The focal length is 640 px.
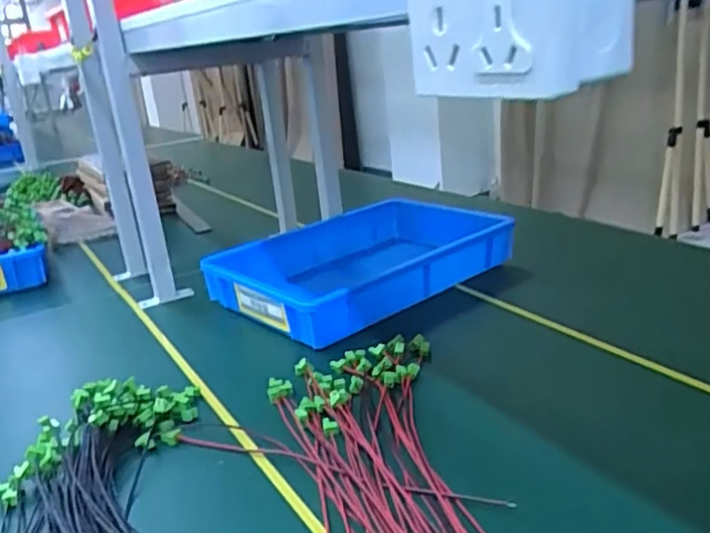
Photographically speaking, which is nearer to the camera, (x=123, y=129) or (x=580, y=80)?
(x=580, y=80)

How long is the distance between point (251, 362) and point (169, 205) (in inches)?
30.31

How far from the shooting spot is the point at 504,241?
1020 mm

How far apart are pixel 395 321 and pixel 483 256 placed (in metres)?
0.200

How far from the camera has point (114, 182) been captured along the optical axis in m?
0.967

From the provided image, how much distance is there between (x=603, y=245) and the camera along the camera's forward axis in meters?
1.181

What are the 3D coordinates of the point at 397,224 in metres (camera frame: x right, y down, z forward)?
(0.075, -0.075, 1.143)

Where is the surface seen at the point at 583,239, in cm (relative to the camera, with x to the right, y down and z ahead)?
(42.2, -5.1, 119.0)

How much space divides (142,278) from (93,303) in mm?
118

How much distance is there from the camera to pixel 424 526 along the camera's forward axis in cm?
51.5

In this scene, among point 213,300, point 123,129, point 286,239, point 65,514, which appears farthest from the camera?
point 286,239

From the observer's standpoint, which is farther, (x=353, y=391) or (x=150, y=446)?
(x=353, y=391)

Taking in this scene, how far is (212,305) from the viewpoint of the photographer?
931 millimetres

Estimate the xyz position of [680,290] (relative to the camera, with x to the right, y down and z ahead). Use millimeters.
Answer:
(573, 43, 1131)

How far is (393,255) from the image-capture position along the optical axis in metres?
1.128

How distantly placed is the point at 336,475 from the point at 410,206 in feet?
2.105

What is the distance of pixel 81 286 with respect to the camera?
1040 millimetres

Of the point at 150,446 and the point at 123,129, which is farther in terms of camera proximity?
the point at 123,129

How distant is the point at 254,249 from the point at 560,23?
0.758 m

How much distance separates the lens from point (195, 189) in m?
1.610

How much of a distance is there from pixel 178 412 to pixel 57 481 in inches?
5.17

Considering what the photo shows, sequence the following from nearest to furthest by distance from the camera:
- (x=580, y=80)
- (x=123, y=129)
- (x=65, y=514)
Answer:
(x=580, y=80) → (x=65, y=514) → (x=123, y=129)

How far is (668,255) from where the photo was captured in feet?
3.675
